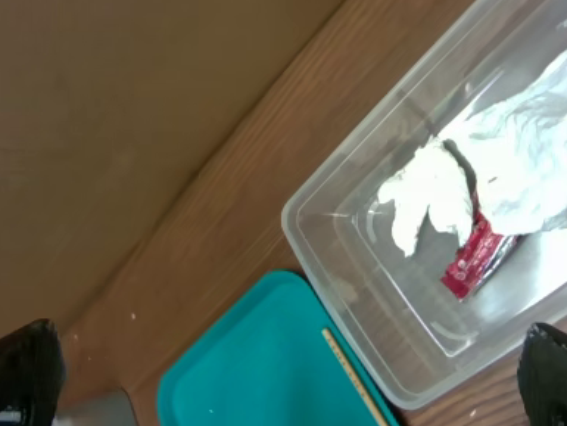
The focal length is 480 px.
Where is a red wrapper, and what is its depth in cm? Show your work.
Pixel: (488, 246)
Opposite edges: (453, 293), (493, 233)
Size in the image = √((493 - 453)² + (293 - 233)²) = 72 px
Actual size ≈ 5.7 cm
Distance from the camera = focal length · actual size / size in the image = 480 · 5.7 / 72 = 38.0 cm
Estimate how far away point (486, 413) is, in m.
0.394
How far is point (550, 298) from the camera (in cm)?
37.3
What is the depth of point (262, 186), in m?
0.572
